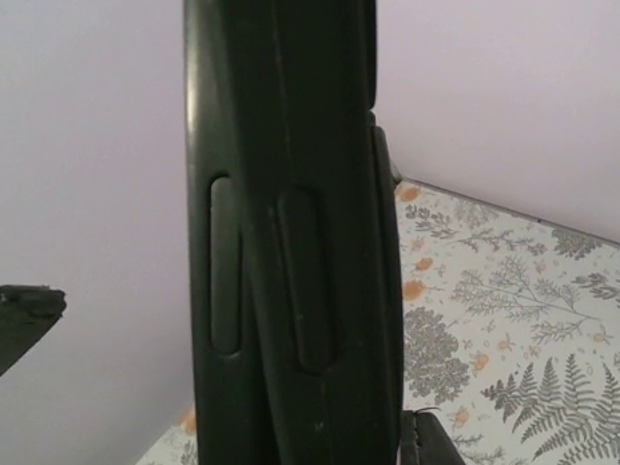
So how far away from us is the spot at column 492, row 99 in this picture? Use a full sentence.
Seen from the camera, the spot at column 492, row 99 lies at a depth of 52.7 centimetres.
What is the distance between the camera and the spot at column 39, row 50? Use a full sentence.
From the viewpoint of this photo, the spot at column 39, row 50 is 60.9 centimetres away.
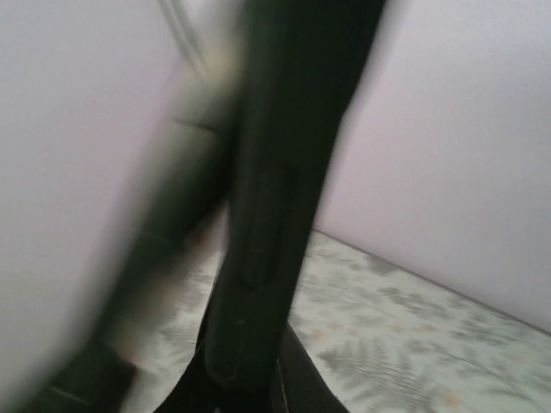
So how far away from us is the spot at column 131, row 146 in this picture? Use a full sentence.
Seen from the camera, the spot at column 131, row 146 lies at a depth of 64.2 centimetres.
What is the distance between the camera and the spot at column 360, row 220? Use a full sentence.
From the viewpoint of this photo, the spot at column 360, row 220 is 62.3 centimetres away.
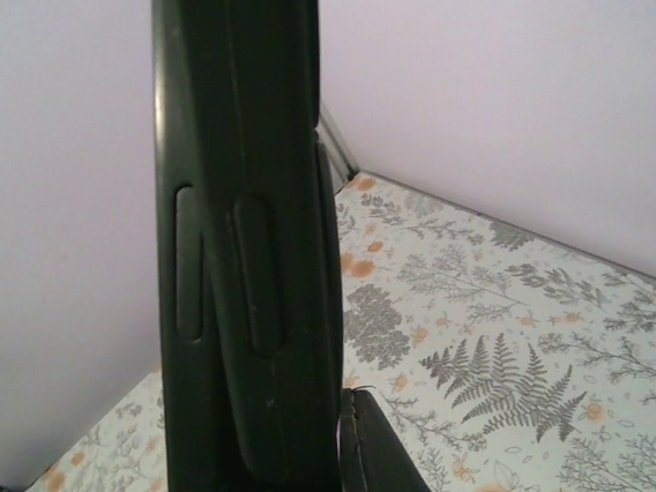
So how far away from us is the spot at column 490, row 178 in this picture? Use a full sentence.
Seen from the camera, the spot at column 490, row 178 lies at a depth of 56.7 centimetres.
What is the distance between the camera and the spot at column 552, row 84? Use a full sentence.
From the viewpoint of this photo, the spot at column 552, row 84 is 40.0 centimetres away.
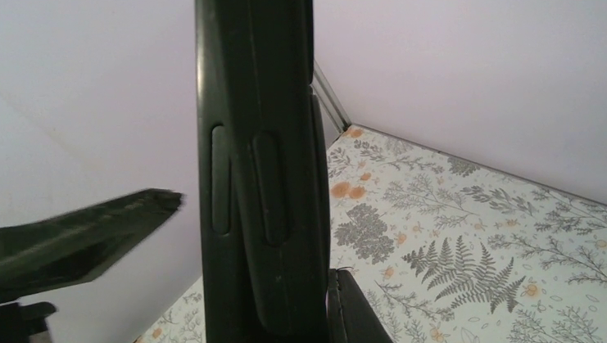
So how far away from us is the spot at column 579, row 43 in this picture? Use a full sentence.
Seen from the camera, the spot at column 579, row 43 lies at a depth of 31.0 centimetres.
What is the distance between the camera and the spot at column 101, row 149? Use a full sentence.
From the viewpoint of this photo, the spot at column 101, row 149 is 60.7 centimetres away.
